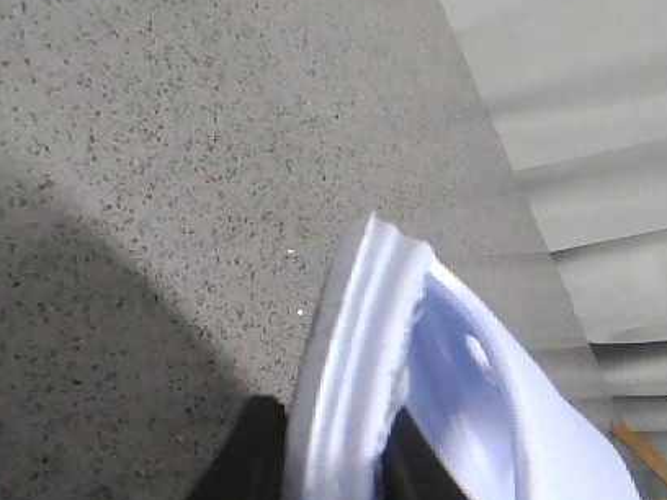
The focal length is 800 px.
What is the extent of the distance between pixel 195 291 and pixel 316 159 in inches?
4.74

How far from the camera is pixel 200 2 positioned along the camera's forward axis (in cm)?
31.5

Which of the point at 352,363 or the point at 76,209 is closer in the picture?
the point at 352,363

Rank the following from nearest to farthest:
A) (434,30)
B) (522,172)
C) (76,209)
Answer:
(76,209) → (434,30) → (522,172)

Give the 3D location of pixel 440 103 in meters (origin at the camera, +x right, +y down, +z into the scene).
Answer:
(0.076, -0.103, 0.567)

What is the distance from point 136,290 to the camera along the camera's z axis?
263mm

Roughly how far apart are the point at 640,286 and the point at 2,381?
0.765 metres

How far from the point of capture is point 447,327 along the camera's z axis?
0.160m

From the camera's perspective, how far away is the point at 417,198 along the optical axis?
0.504 m

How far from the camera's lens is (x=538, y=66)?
65.6 cm

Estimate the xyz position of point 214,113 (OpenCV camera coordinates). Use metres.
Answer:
(-0.047, -0.054, 0.315)

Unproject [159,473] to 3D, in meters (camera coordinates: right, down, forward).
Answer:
(-0.056, 0.072, 0.263)

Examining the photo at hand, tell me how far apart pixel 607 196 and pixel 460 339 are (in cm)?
64.3

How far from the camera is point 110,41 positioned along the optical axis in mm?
266

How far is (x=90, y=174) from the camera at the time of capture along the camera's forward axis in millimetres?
250

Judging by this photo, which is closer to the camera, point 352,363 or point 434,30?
point 352,363

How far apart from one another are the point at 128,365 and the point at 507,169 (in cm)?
51.6

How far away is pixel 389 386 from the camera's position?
0.099 metres

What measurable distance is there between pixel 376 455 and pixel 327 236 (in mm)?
294

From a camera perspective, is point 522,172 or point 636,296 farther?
point 636,296

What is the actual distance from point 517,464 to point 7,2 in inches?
7.37

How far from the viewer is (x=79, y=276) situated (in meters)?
0.241

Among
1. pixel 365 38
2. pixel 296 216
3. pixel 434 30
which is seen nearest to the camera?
pixel 296 216
